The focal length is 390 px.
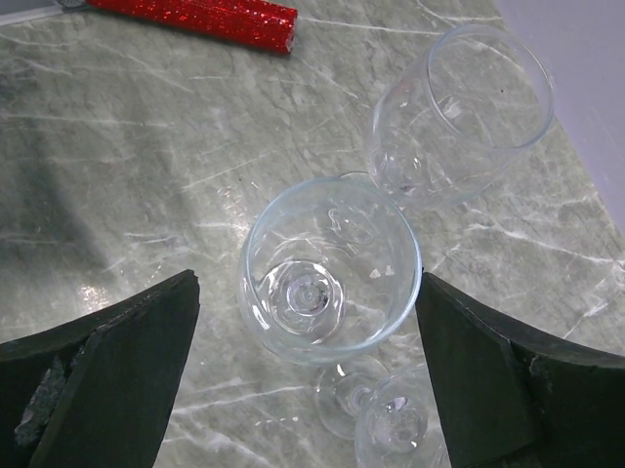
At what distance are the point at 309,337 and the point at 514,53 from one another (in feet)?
1.263

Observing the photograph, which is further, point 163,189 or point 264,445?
point 163,189

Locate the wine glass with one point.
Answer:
(331, 268)

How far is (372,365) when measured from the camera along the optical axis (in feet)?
1.068

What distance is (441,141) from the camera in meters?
0.385

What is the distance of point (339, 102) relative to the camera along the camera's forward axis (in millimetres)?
374

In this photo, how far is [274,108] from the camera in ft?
1.182

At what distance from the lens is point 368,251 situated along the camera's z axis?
13.63 inches

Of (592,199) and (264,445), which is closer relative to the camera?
(264,445)

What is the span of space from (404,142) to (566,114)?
0.638 ft

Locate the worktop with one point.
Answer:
[147, 175]

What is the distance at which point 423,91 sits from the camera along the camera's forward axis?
1.290ft

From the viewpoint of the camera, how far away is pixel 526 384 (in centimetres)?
6.9

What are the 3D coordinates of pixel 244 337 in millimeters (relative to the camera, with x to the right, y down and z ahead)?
(-61, 86, 312)

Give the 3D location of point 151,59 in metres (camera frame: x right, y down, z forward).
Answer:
(-0.154, -0.157, 0.349)

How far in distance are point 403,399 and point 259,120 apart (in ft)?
0.912

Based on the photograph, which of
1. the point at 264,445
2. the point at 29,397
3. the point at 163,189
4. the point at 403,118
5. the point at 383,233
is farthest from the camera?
the point at 403,118

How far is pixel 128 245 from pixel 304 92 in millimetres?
211

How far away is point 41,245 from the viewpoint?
0.981 feet
